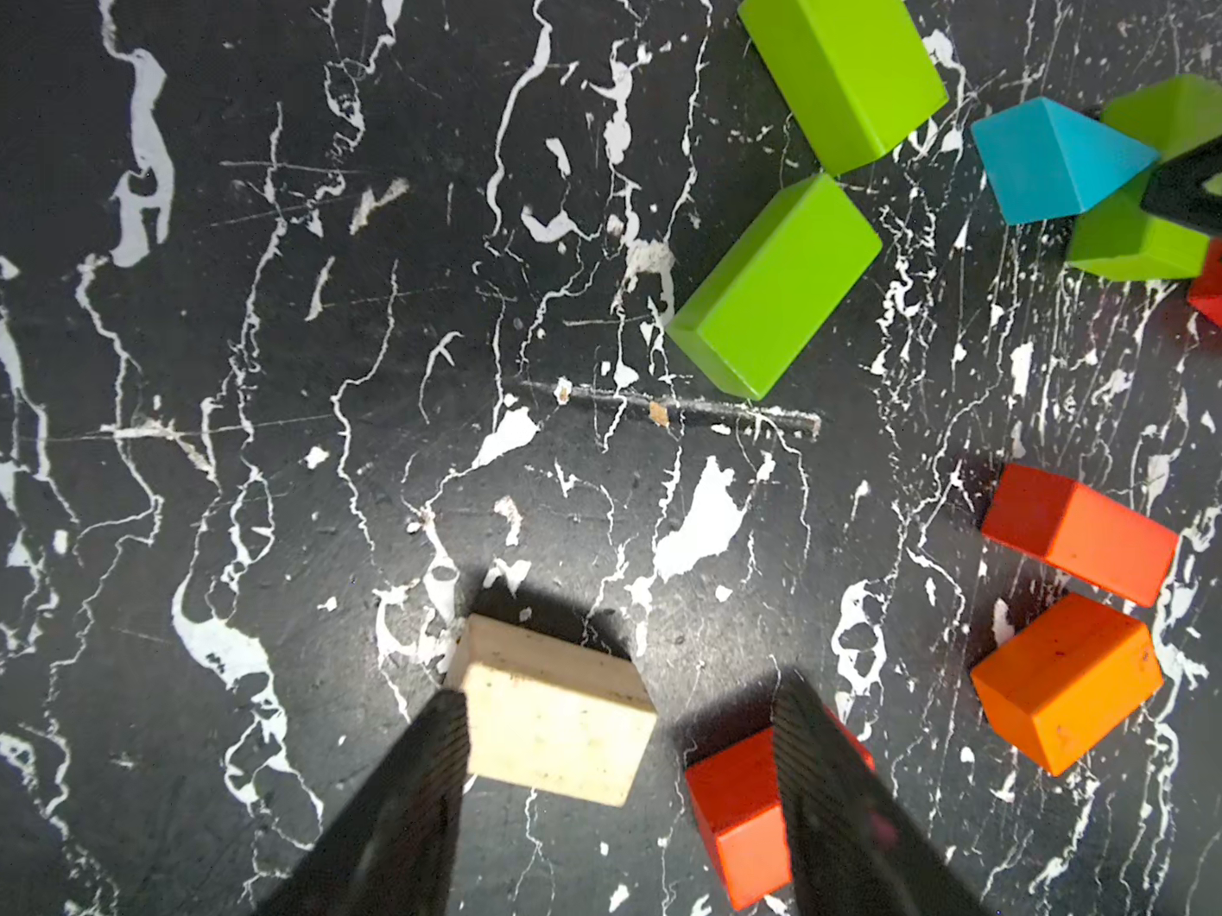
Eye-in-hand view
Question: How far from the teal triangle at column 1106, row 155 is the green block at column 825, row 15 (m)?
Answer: That's roughly 0.111 m.

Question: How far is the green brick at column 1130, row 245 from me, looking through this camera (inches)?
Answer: The depth is 7.9 in.

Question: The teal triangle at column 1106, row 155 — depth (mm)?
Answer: The camera is 193 mm from the teal triangle at column 1106, row 155.

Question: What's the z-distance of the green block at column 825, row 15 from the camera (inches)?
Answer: 6.4 in, roughly.

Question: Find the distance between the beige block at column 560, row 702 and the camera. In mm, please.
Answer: It's roughly 164 mm from the lens.

